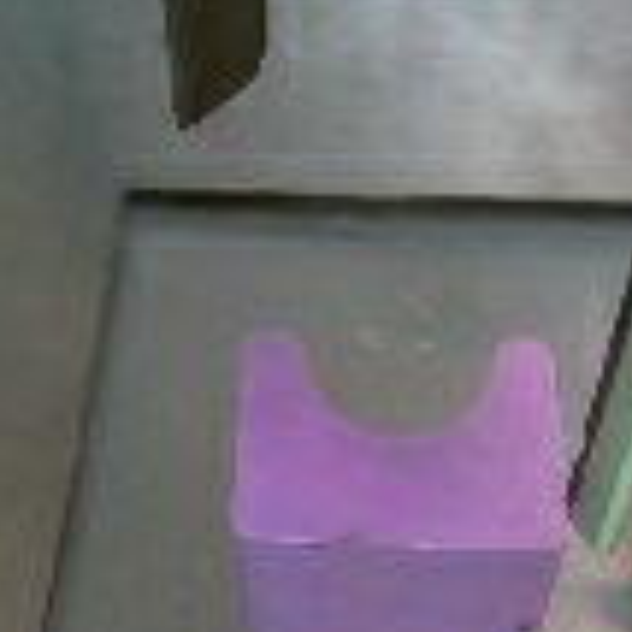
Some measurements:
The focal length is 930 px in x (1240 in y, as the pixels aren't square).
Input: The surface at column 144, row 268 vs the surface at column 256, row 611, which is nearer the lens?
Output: The surface at column 256, row 611.
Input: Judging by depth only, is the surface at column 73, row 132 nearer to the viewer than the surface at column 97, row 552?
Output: No.
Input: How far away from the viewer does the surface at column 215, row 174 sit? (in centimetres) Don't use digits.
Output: Forty-one centimetres.
